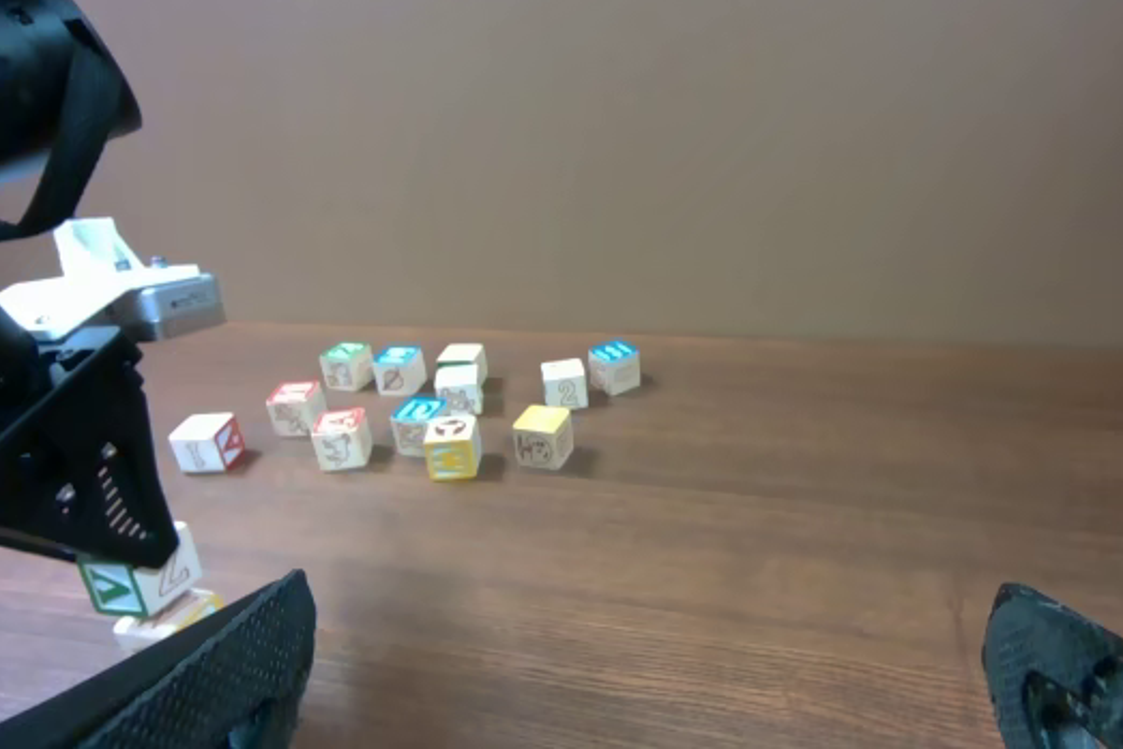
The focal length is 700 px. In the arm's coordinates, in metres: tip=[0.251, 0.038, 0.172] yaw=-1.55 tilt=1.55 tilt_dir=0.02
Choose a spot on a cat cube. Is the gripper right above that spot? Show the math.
Cat cube: at (544, 441)
Where the gripper would land: below the image
Gap right in the image ≈ -0.077 m
Gap up in the image ≈ 0.311 m
Image right, in the arm's axes = (cos(yaw), sin(yaw)) = (cos(-1.55), sin(-1.55)) = (0.021, -1.000)
Image up, in the arm's axes = (-sin(yaw), cos(yaw)) = (1.000, 0.021)
Move = gap right × image right + gap up × image up = -0.077 × (0.021, -1.000) + 0.311 × (1.000, 0.021) = (0.309, 0.084) m
Target = tip + move = (0.251, 0.038) + (0.309, 0.084) = (0.560, 0.122) m
Length of the move = √(0.309² + 0.084²) = 0.320 m
Lined up (within 0.02 m)? 0.320 ≥ 0.02, so no
